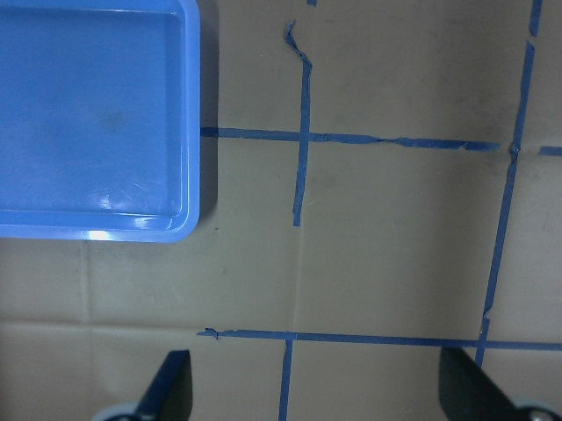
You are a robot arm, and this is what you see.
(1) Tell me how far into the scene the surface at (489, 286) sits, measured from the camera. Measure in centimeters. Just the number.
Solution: 48.9
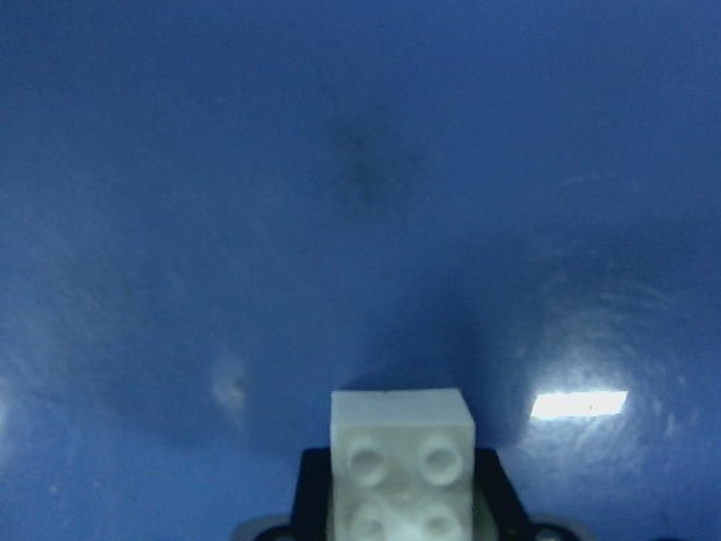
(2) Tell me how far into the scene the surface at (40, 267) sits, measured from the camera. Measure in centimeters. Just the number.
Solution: 15.1
